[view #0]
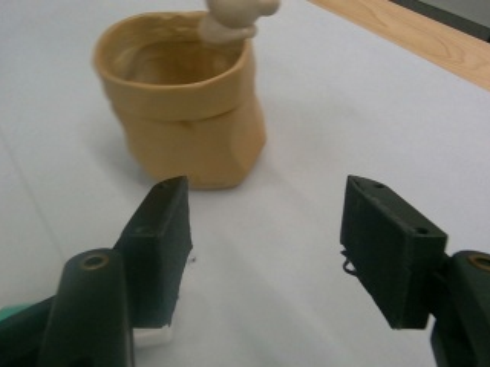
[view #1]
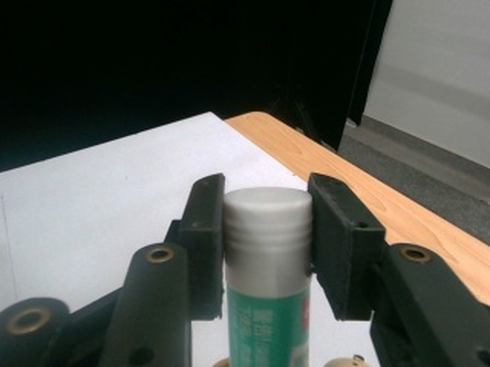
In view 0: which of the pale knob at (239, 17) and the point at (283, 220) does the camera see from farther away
The farther one is the point at (283, 220).
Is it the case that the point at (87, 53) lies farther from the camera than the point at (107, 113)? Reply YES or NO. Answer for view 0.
YES
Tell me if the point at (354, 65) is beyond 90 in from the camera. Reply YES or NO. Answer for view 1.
NO
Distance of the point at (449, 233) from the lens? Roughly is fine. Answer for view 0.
Approximately 7 in.
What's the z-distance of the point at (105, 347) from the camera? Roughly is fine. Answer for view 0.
Approximately 2 in.
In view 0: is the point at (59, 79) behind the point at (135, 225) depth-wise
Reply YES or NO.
YES
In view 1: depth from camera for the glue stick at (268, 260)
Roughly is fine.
That's 3 in.
